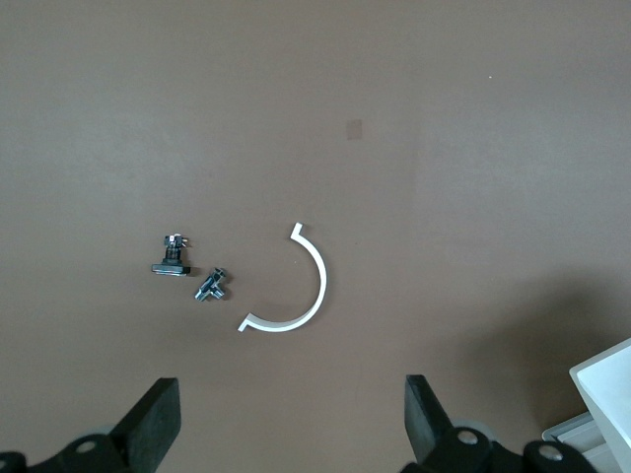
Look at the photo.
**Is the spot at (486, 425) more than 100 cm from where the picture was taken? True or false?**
false

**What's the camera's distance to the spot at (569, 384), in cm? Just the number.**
59.6

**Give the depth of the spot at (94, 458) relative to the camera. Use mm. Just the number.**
98

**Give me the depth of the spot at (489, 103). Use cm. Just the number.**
56.5

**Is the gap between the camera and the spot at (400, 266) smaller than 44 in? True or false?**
true

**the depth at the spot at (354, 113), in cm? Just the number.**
57.8

